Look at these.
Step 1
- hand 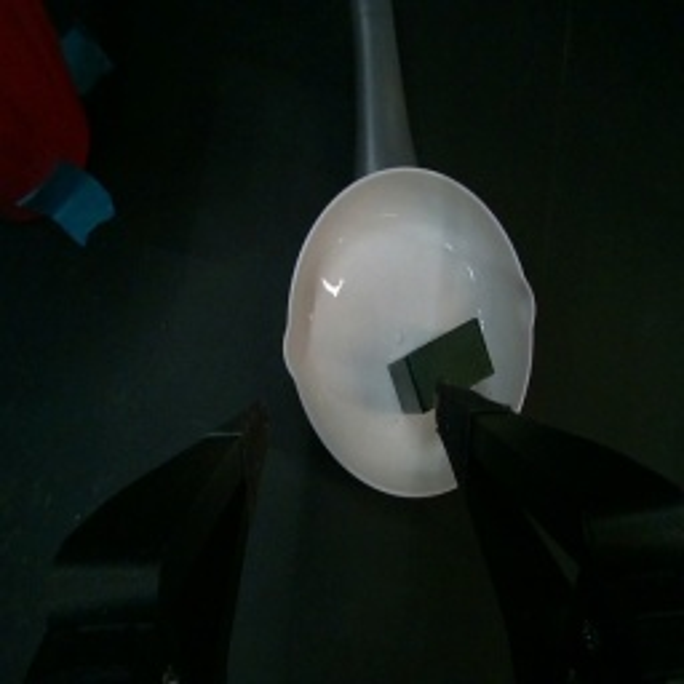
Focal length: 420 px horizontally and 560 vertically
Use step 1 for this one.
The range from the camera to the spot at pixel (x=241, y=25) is 287 millimetres.
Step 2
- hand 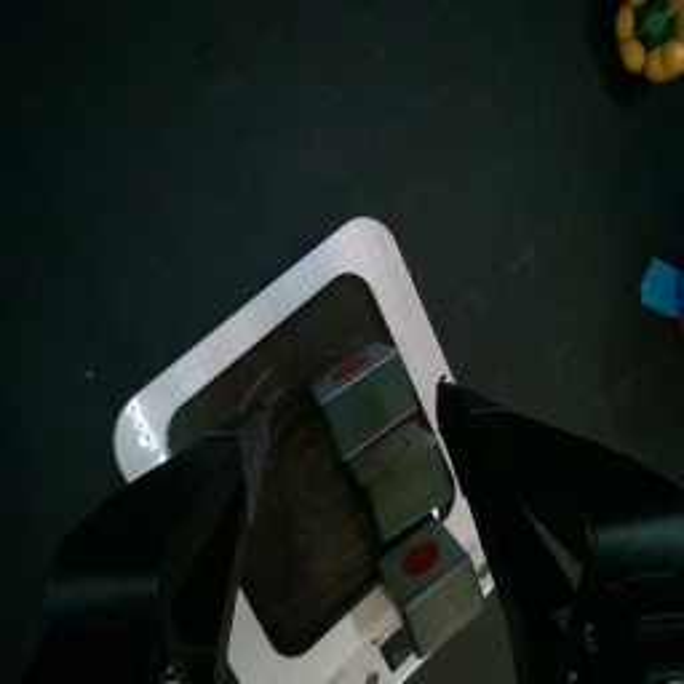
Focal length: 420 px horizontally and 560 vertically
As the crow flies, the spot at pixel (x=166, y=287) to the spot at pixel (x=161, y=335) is 19 millimetres.
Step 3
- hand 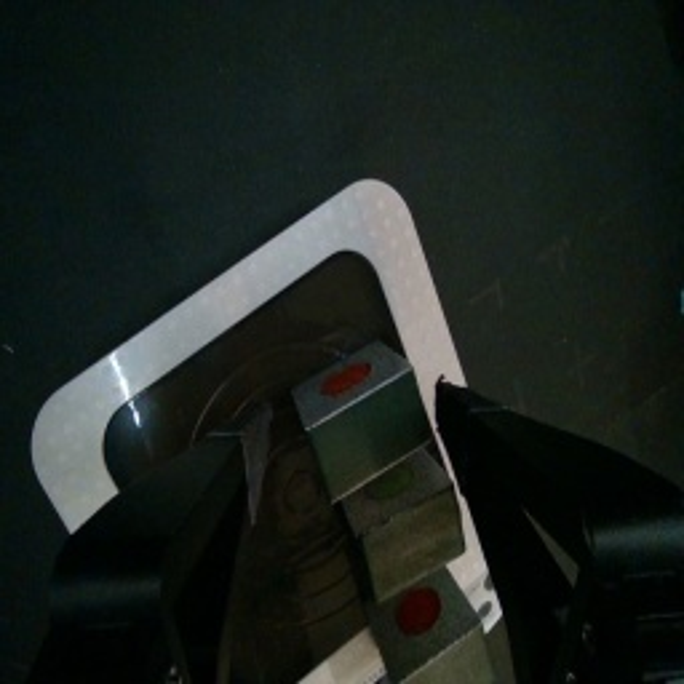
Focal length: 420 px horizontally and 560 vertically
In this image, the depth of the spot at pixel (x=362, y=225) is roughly 169 millimetres.
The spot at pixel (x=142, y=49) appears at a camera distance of 152 millimetres.
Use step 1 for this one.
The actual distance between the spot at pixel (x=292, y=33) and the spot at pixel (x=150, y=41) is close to 95 millimetres.
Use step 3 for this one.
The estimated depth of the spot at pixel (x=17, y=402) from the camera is 159 millimetres.
